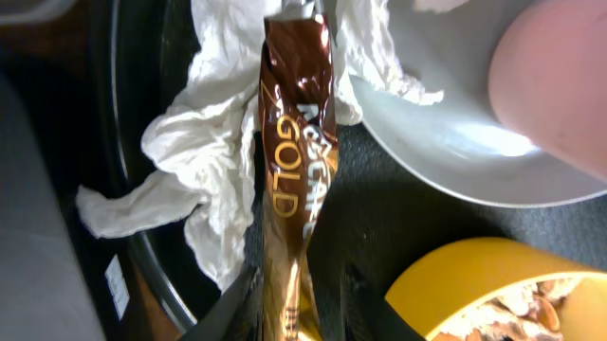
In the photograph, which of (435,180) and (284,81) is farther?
(435,180)

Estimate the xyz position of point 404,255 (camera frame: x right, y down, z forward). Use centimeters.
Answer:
(5.0, 4.2, 15.3)

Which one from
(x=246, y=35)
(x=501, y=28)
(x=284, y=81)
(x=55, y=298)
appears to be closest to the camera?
(x=284, y=81)

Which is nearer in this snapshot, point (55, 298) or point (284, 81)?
point (284, 81)

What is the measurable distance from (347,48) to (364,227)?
82 millimetres

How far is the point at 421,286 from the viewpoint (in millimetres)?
129

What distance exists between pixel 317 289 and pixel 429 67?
11.4 cm

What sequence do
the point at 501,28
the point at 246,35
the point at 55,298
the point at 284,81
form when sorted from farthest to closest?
the point at 55,298 > the point at 501,28 > the point at 246,35 > the point at 284,81

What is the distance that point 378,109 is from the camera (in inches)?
4.74

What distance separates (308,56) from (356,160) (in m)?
0.068

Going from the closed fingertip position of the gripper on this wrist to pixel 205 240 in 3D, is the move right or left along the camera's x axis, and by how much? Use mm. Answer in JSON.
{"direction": "left", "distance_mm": 34}

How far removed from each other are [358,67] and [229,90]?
0.143 feet

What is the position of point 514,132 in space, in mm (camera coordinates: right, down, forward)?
(88, -16, 127)

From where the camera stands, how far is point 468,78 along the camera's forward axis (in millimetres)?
127

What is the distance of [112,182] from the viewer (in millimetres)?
109

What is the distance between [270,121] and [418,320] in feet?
0.307

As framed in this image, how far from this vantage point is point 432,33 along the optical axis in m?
0.120

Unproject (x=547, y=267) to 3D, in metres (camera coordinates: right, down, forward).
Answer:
(0.086, 0.034, 0.107)

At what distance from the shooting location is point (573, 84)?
0.083m

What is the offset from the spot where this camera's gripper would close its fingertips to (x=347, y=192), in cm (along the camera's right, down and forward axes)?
(2.1, -2.4, 4.4)

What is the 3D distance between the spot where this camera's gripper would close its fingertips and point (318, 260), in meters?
0.055

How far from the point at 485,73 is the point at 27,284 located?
0.225m

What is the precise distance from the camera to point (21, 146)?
0.403 ft

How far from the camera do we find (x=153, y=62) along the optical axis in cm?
11.2

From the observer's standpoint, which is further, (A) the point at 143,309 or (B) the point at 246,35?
(A) the point at 143,309

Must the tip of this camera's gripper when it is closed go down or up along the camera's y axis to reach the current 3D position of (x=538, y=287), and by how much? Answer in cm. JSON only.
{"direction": "down", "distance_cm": 2.1}

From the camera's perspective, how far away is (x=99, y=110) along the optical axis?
4.07 inches
